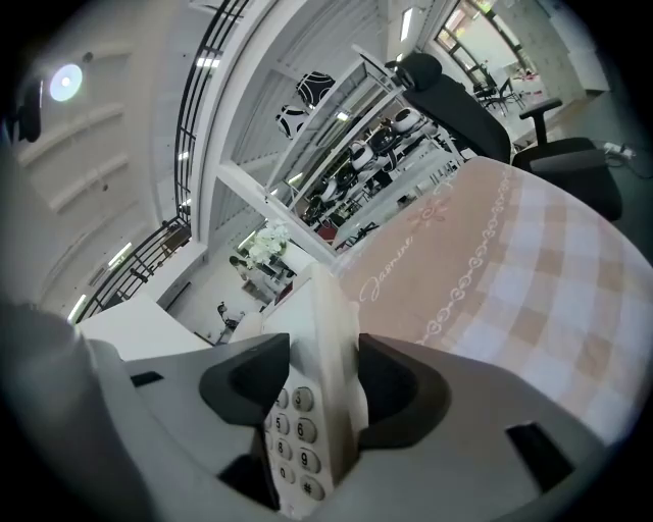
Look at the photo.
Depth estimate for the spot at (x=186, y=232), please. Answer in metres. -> around 3.39 metres
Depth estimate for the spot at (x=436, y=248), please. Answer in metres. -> around 0.23 metres
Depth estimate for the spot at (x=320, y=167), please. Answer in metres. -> around 1.52 metres
